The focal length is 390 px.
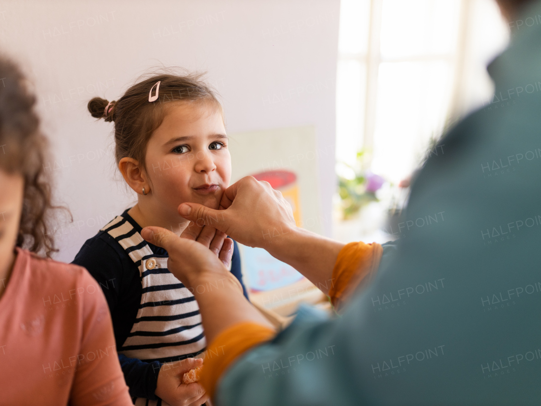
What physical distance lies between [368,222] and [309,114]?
668 millimetres

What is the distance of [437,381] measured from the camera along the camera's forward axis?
1.08 ft

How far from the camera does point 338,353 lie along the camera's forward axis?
344 millimetres

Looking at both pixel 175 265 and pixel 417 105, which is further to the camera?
pixel 417 105

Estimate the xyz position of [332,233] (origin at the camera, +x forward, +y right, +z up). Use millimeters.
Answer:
(1253, 197, -97)

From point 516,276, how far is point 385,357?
125 mm

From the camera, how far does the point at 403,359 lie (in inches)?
12.7

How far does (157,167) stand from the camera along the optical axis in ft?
2.07

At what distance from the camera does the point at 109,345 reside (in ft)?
1.65

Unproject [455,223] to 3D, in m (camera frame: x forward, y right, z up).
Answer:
(0.33, 0.15, -0.02)

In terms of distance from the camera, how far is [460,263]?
329mm

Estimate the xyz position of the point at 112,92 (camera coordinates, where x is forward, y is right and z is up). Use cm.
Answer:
(63, -26, 18)

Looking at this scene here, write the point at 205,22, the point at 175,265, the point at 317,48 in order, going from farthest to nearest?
the point at 317,48, the point at 205,22, the point at 175,265

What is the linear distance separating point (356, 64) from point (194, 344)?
137 cm

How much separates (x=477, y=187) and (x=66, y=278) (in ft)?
1.54

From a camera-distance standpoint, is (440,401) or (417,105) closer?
(440,401)

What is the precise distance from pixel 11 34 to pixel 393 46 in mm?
1352

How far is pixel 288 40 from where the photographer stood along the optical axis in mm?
898

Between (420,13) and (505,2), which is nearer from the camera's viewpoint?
(505,2)

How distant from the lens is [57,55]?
0.56m

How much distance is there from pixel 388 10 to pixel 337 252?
1189 mm

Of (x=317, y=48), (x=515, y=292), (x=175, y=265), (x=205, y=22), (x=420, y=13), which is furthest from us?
(x=420, y=13)

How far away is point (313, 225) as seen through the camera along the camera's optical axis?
1.18 m
